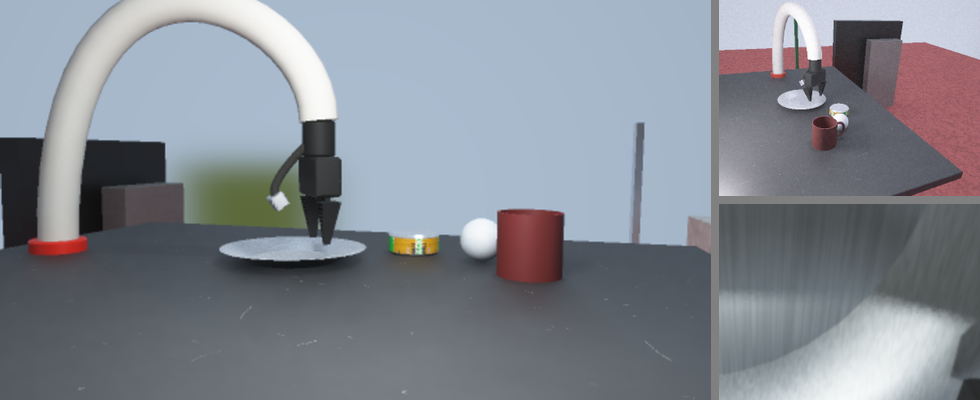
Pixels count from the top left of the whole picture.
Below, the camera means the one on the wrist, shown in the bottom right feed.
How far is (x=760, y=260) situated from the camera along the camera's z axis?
0.265 feet

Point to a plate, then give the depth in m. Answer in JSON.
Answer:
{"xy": [796, 296], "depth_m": 0.087}

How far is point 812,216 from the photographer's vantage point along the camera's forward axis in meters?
0.08

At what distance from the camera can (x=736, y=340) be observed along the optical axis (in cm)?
9.2

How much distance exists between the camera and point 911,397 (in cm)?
9.8

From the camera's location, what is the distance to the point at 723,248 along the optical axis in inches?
3.06

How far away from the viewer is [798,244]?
0.263 ft

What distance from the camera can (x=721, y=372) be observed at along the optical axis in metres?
0.10

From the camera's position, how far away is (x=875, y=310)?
0.09 metres
